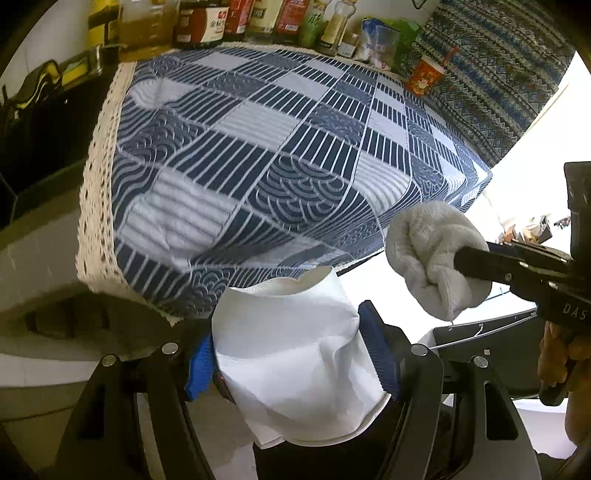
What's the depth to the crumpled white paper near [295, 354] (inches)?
Depth: 3.2 inches.

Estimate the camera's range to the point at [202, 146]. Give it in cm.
Looks like 18.1 centimeters.

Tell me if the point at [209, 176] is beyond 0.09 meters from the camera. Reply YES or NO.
YES

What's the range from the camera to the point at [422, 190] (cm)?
Approximately 27.1 centimeters.

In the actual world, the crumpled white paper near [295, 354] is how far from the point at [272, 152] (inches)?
They're about 7.0 inches apart.

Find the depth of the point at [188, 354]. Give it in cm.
It's roughly 7.1 centimeters from the lens.

